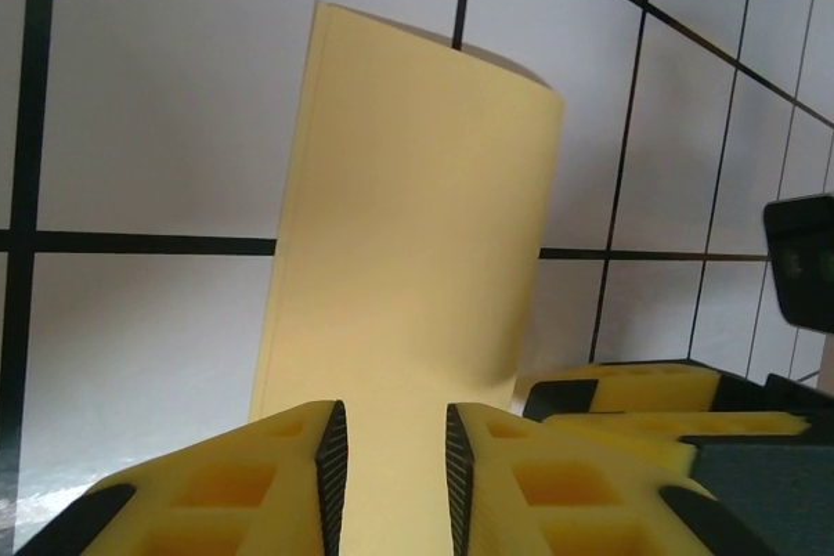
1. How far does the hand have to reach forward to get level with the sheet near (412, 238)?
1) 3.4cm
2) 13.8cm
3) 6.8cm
3
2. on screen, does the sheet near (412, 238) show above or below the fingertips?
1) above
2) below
1
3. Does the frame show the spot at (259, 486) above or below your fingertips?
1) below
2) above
1
